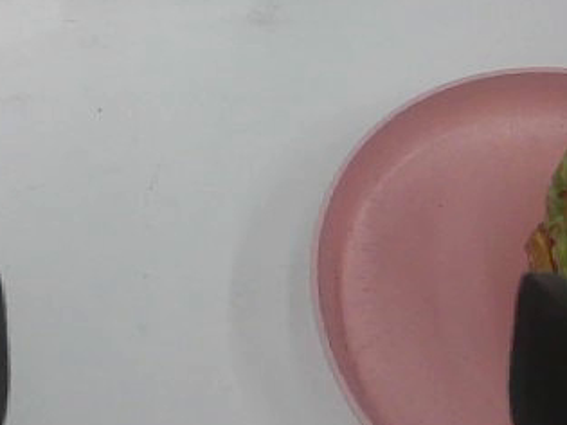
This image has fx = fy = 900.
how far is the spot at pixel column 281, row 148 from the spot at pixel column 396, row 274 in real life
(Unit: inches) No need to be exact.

4in

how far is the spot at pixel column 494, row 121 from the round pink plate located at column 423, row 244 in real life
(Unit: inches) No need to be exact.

3in

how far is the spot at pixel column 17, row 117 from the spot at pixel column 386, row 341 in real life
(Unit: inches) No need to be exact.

9in

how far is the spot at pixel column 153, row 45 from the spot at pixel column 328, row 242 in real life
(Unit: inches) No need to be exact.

7in

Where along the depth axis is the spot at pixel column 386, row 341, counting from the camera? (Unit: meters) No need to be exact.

0.38m

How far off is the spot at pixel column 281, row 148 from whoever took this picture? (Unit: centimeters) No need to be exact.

44cm

